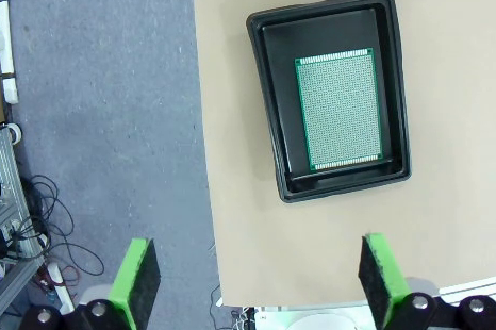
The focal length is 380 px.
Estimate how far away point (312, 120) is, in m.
0.389
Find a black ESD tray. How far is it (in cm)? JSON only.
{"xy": [354, 22], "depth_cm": 35.8}
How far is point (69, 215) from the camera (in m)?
1.452
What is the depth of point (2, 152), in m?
1.209
